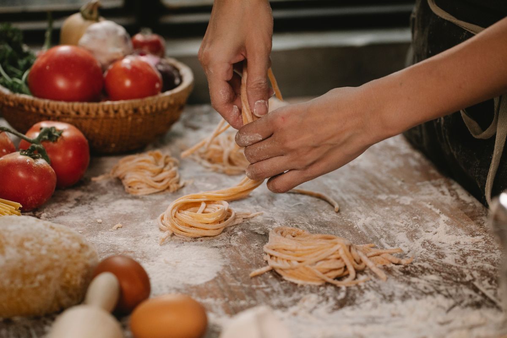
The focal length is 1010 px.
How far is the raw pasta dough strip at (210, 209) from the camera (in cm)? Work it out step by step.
Edges: (160, 215), (261, 184)
True span ≈ 12.4 cm
Span in the image = √((261 − 160)² + (215 − 184)²) = 106 px
Depth = focal length × true span ÷ span in the image = 1010 × 12.4 ÷ 106 = 118.2 cm
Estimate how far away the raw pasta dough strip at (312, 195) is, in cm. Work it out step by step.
Edges: (291, 189), (339, 210)
True span ≈ 6.5 cm
Span in the image = √((339 − 291)² + (210 − 189)²) = 52 px
Depth = focal length × true span ÷ span in the image = 1010 × 6.5 ÷ 52 = 126.2 cm
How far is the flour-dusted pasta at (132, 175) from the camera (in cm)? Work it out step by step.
Edges: (92, 179), (178, 168)
True span ≈ 11.0 cm
Span in the image = √((178 − 92)² + (179 − 168)²) = 87 px
Depth = focal length × true span ÷ span in the image = 1010 × 11.0 ÷ 87 = 127.7 cm
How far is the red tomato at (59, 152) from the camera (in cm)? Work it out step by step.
Edges: (40, 121), (77, 182)
True span ≈ 8.8 cm
Span in the image = √((77 − 40)² + (182 − 121)²) = 71 px
Depth = focal length × true span ÷ span in the image = 1010 × 8.8 ÷ 71 = 125.2 cm
